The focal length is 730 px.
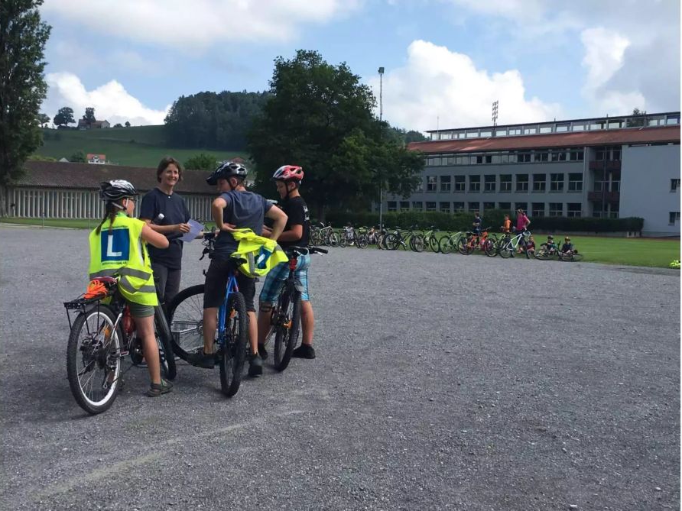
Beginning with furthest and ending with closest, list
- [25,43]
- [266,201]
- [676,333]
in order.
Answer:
[25,43], [676,333], [266,201]

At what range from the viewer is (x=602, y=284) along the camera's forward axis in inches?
552

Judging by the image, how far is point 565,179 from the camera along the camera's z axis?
70.2 metres

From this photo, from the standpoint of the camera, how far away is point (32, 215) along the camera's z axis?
6956 centimetres

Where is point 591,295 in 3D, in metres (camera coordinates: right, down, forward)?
(4.12, 0.67, 11.97)

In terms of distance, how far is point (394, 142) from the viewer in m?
59.1

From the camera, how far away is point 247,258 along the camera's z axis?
5565 mm

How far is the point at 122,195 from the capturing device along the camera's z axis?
5.08 meters

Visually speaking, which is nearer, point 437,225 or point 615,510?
point 615,510

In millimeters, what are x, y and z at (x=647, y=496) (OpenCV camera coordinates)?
(1500, 1183, 3564)

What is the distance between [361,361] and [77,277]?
873 centimetres

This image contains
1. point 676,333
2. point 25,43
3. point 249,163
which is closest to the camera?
point 676,333

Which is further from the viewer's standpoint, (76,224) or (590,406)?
(76,224)

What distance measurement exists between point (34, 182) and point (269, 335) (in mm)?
68800

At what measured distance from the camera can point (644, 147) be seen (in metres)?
64.1

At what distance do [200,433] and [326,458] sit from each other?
0.88 m

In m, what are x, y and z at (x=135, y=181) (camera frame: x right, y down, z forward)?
(-21.44, -7.75, 75.89)

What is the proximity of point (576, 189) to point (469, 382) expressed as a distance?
222 ft

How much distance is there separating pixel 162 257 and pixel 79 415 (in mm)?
1701

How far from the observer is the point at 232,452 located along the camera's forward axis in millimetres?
4065

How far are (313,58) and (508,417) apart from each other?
56.2 metres

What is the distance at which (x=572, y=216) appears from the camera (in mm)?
68233
